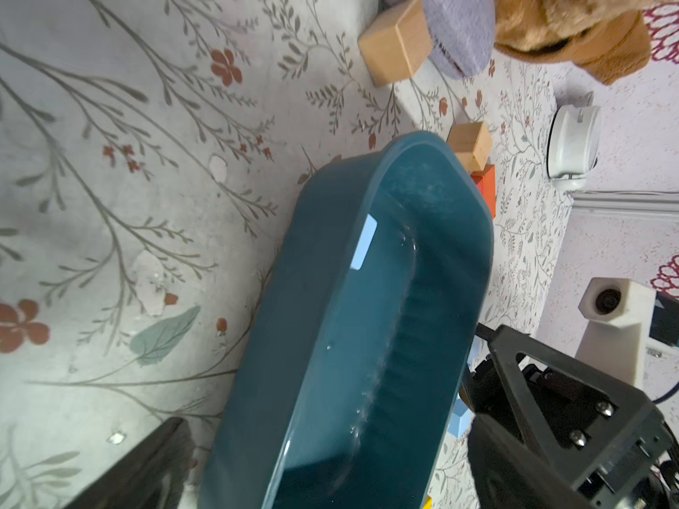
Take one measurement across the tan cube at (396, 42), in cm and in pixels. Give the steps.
Physical span ≈ 4.4 cm
Edges: (361, 52), (429, 33)
Span in the image = sqrt((429 - 361)^2 + (52 - 33)^2) = 71 px
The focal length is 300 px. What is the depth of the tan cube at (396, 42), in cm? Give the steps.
Distance from the camera = focal length * physical span / span in the image = 300 * 4.4 / 71 = 18.6 cm
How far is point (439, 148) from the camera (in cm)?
15.1
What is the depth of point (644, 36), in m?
0.25
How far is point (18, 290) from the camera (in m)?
0.10
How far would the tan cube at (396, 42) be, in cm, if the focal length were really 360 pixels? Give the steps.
Distance from the camera = focal length * physical span / span in the image = 360 * 4.4 / 71 = 22.3 cm
